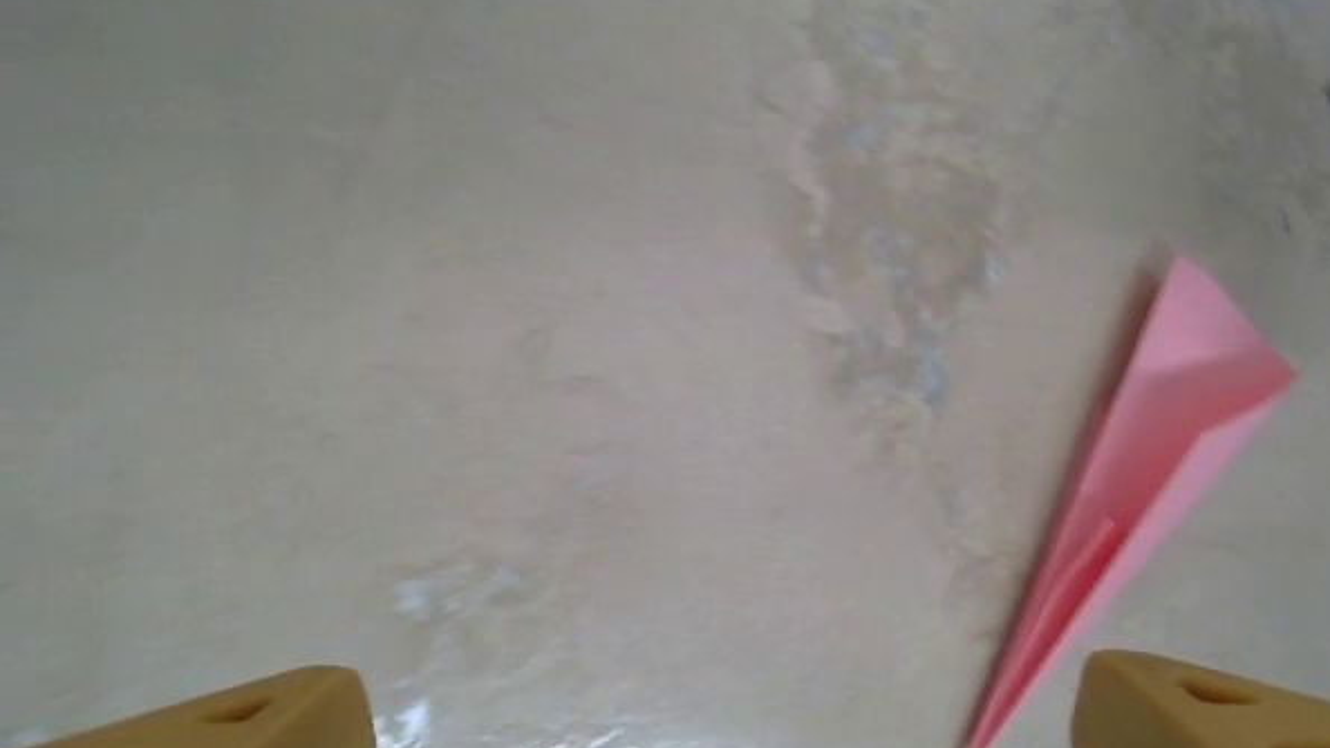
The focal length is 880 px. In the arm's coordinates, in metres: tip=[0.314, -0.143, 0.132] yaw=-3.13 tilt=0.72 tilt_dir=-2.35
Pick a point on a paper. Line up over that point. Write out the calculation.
Paper: at (1201, 384)
Where the gripper would land: (434, 539)
Offset right in the picture ~ 0.272 m
Offset up in the picture ~ 0.039 m
Picture right, in the arm's axes = (cos(yaw), sin(yaw)) = (cos(-3.13), sin(-3.13)) = (-1.000, -0.012)
Picture up, in the arm's axes = (-sin(yaw), cos(yaw)) = (0.012, -1.000)
Move = offset right * picture right + offset up * picture up = 0.272 * (-1.000, -0.012) + 0.039 * (0.012, -1.000) = (-0.272, -0.042) m
Goal = tip + move = (0.314, -0.143) + (-0.272, -0.042) = (0.042, -0.185) m
Length of the move = sqrt((-0.272)**2 + (-0.042)**2) = 0.275 m
Lined up already (within 0.02 m)? 0.275 >= 0.02, so no
